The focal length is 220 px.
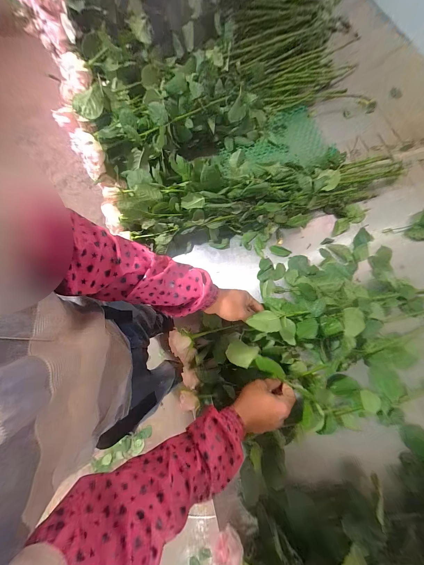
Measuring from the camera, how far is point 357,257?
530 mm

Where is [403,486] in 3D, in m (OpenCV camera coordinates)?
(0.345, 0.367, 0.394)

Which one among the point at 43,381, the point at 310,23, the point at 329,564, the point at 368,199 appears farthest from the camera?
the point at 310,23

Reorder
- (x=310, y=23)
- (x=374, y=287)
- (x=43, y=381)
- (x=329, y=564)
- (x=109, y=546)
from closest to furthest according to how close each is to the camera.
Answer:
(x=43, y=381)
(x=109, y=546)
(x=329, y=564)
(x=374, y=287)
(x=310, y=23)

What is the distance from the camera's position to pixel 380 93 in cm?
66.5

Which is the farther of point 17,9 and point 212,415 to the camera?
point 17,9

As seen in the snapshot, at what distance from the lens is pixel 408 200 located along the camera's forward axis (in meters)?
0.560

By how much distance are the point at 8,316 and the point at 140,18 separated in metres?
0.778

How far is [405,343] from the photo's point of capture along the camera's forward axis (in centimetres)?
45.4

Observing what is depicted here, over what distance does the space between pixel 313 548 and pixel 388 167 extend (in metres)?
0.785

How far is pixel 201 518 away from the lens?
0.990m

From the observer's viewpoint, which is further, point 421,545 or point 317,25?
point 317,25

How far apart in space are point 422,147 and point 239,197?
0.553m

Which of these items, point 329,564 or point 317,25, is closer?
point 329,564

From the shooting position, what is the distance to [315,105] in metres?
0.663

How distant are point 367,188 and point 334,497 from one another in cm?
68.5

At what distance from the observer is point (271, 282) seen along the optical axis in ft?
1.739

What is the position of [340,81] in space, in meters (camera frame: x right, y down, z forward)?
(0.401, -0.627, 0.683)

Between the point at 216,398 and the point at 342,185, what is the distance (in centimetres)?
58.9

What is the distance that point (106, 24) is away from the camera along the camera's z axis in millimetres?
486

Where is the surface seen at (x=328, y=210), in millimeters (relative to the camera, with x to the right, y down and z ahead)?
(305, -187, 571)

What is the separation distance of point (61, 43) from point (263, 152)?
0.560 meters

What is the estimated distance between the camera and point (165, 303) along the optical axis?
15.04 inches
